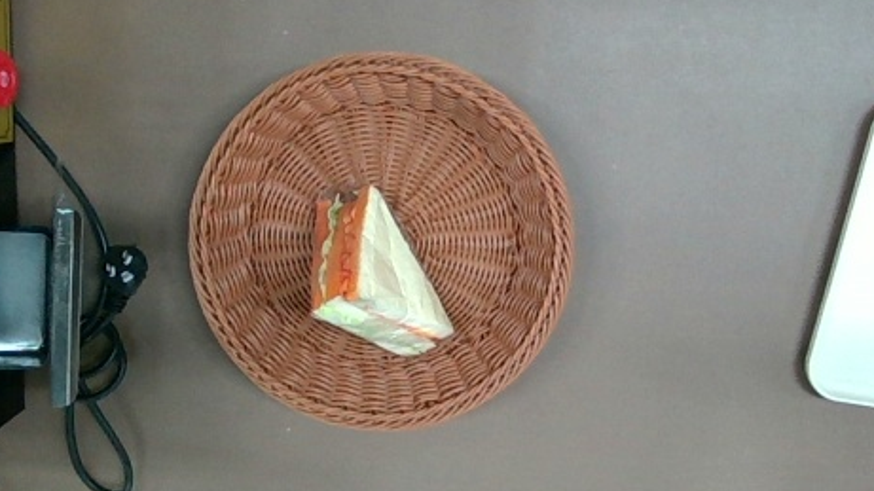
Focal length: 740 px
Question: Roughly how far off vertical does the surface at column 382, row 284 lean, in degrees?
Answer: ~21 deg

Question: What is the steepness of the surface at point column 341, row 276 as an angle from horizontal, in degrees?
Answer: ~63 deg

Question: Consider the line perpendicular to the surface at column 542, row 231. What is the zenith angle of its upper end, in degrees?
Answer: ~61 deg

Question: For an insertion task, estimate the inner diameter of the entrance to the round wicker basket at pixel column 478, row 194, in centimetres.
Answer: ~27.5 centimeters

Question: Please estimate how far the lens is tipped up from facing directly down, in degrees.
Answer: ~10 deg

